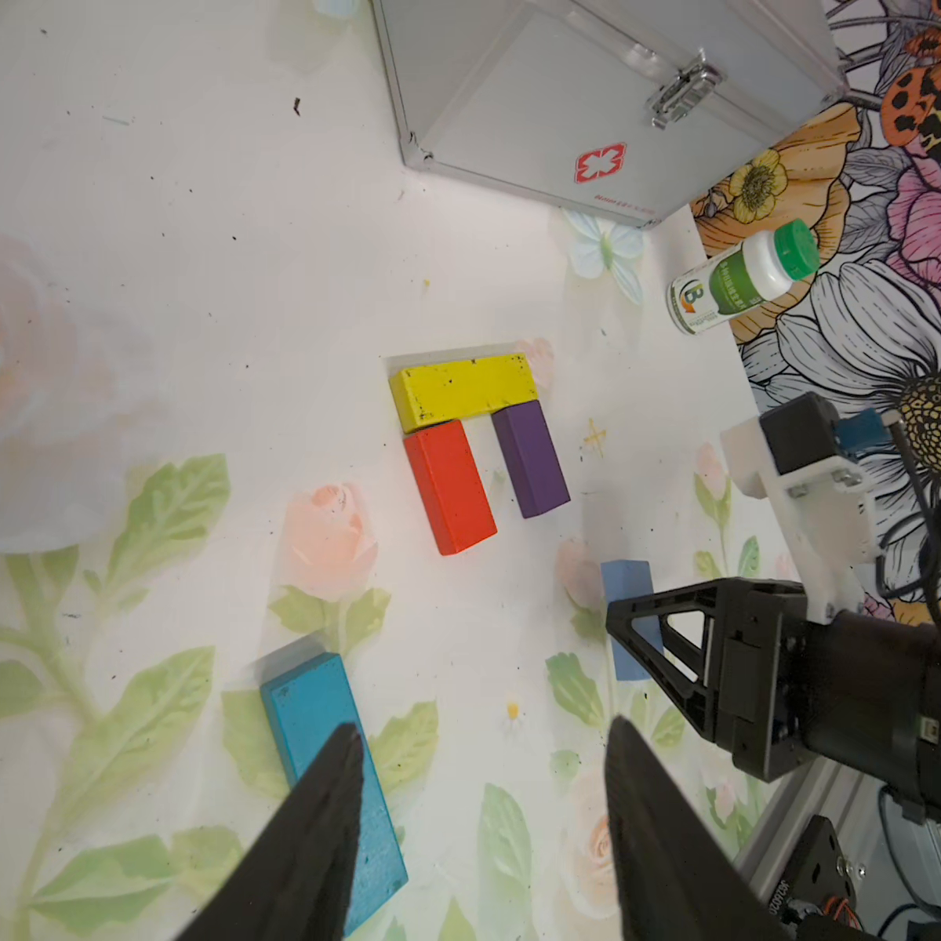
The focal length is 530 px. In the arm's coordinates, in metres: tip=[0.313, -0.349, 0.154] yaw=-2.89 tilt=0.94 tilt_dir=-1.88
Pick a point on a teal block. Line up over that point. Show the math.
Teal block: pixel (316, 717)
Where the gripper would land: (277, 683)
Error right in the picture: about 0.016 m
Error up in the picture: about -0.012 m
Picture right, in the arm's axes = (cos(yaw), sin(yaw)) = (cos(-2.89), sin(-2.89)) = (-0.969, -0.249)
Picture up, in the arm's axes = (-sin(yaw), cos(yaw)) = (0.249, -0.969)
Move = error right * picture right + error up * picture up = 0.016 * (-0.969, -0.249) + (-0.012) * (0.249, -0.969) = (-0.018, 0.008) m
Goal = tip + move = (0.313, -0.349) + (-0.018, 0.008) = (0.295, -0.341) m
Distance to move = sqrt((-0.018)^2 + 0.008^2) = 0.01970 m
Already lined up (within 0.02 m)? 0.01970 < 0.02, so yes
